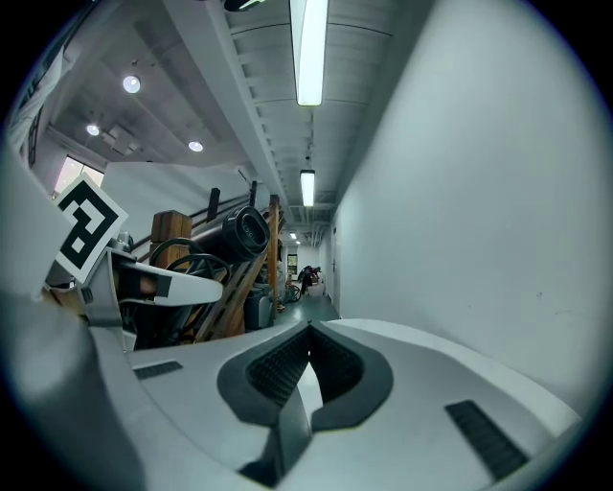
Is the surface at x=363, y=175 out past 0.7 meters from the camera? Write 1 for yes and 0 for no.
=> 1
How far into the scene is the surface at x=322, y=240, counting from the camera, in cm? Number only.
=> 475.9
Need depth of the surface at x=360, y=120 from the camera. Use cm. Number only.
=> 132.7
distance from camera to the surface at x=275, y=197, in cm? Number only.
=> 289.7
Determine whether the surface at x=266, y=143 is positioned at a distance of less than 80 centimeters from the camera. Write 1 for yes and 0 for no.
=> 0
